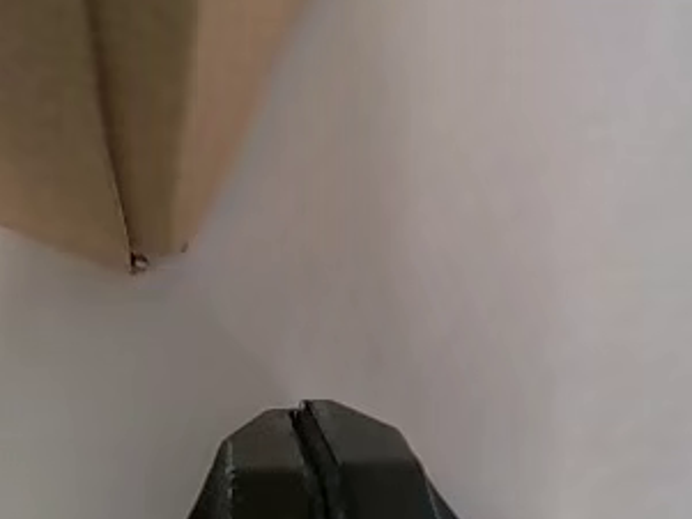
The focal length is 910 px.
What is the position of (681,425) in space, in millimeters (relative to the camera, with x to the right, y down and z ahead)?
(40, 20, 110)

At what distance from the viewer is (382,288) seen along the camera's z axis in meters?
0.110

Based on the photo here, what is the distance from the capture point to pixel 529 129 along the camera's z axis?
121 millimetres

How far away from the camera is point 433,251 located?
113 millimetres

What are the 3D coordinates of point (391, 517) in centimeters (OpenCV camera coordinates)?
(0.3, 2.0, 6.8)

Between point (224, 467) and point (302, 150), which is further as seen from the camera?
point (302, 150)

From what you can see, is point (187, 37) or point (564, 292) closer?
point (187, 37)

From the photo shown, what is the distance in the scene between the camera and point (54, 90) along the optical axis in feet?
0.230

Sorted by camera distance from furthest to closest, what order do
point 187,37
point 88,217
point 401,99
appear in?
point 401,99
point 88,217
point 187,37

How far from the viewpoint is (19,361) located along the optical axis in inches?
3.91

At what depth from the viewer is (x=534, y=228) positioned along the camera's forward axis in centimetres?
11.6

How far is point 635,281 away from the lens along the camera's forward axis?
11.6 centimetres

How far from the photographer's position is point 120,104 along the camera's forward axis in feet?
0.228

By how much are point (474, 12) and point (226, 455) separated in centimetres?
7.2

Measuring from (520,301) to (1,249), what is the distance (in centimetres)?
6.2

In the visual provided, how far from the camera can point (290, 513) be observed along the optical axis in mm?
68

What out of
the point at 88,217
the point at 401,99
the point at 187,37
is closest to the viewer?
the point at 187,37

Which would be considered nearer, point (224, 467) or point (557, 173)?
point (224, 467)

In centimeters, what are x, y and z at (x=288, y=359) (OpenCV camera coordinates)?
(-0.7, 1.1, 10.5)

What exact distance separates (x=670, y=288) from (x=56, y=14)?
0.273 feet
